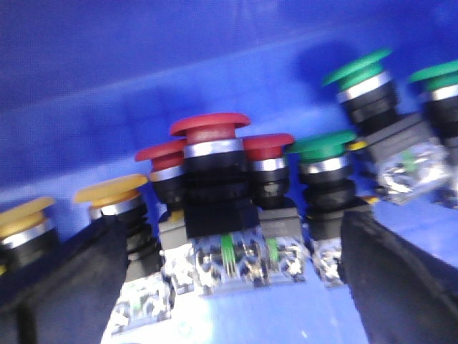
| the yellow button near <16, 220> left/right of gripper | Left. |
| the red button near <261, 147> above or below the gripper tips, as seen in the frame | Above. |
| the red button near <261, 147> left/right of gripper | Right. |
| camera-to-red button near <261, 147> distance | 7 inches. |
